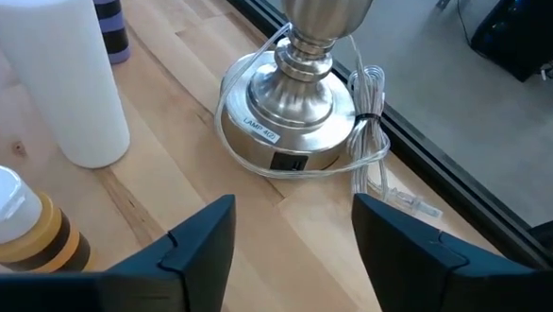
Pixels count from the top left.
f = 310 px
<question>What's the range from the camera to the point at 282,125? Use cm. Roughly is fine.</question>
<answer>25 centimeters</answer>
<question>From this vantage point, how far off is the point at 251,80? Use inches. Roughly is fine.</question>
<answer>10 inches</answer>
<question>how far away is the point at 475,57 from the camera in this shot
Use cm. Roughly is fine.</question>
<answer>215 centimeters</answer>
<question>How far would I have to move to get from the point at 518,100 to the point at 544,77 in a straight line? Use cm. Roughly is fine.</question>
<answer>41 centimeters</answer>
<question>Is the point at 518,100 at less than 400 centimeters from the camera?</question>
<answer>Yes</answer>
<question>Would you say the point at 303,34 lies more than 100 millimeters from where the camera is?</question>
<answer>Yes</answer>
